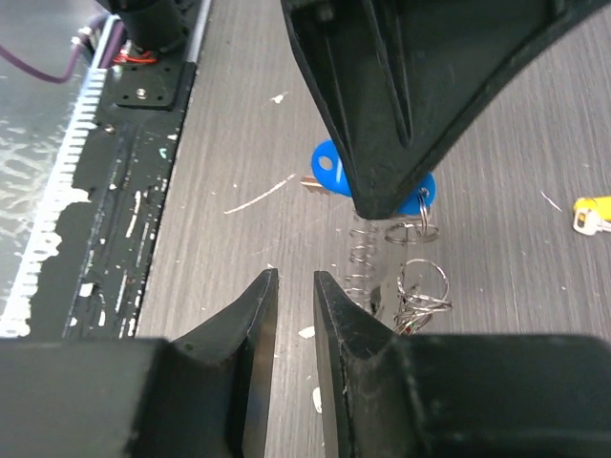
Is the yellow-tagged key at (601, 204)'s pixel column index in the image higher than the blue tag at (327, 167)'s?
(A) yes (B) no
A
If the yellow-tagged key at (601, 204) and the blue tag at (327, 167) were towed in a line straight toward the camera, would the yellow-tagged key at (601, 204) be in front?
(A) no (B) yes
A
To swap the yellow-tagged key at (601, 204) and the blue tag at (327, 167), which way should someone at the camera slide the yellow-tagged key at (601, 204), left or right?
(A) left (B) right
A
In 'the blue tag at (327, 167) is ___ the camera than the yellow-tagged key at (601, 204)', which phrase, farther from or closer to, would make the sentence right?
(A) farther from (B) closer to
B
